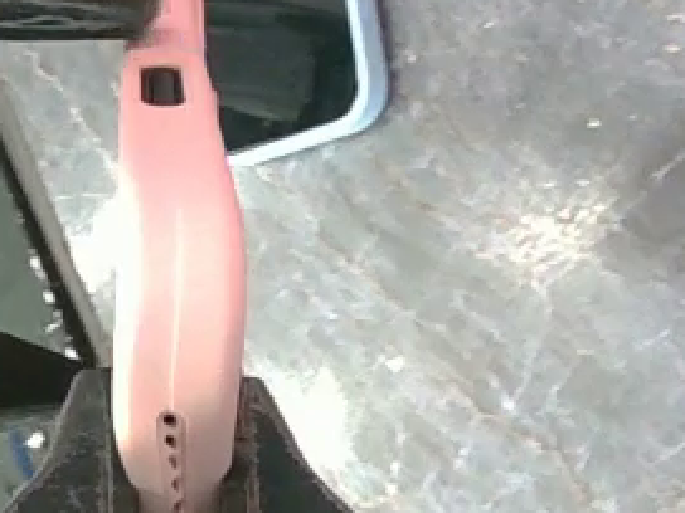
depth from camera for pixel (452, 360)
Measure in inches. Leave out the unit.

13.1

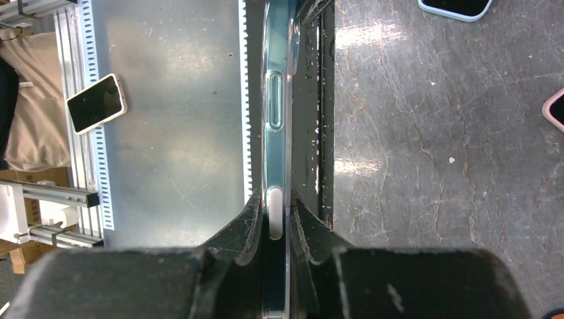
depth from camera for pixel (54, 48)
Measure in inches. Leave out the unit.

30.7

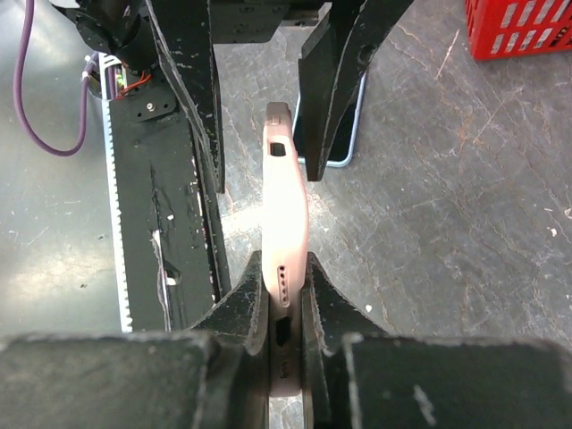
depth from camera for pixel (437, 309)
Measure in inches. Leave out the unit.

15.6

